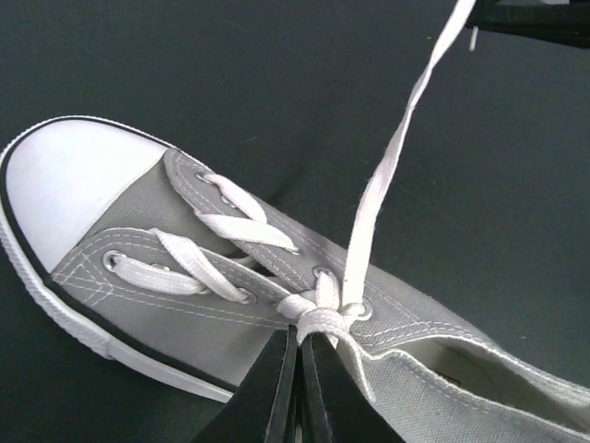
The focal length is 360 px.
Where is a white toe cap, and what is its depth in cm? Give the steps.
Position in the image: (70, 168)
Endpoints: (17, 223), (111, 125)
Size in the image = √((111 − 17)² + (223 − 125)²) = 136 px
Physical size ≈ 5.5 cm
Depth = focal length × physical size / size in the image = 360 × 5.5 / 136 = 14.6 cm
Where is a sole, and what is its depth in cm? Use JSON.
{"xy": [68, 318], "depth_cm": 13.8}
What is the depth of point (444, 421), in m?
0.12
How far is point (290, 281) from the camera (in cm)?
12.6
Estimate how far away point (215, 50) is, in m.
0.26
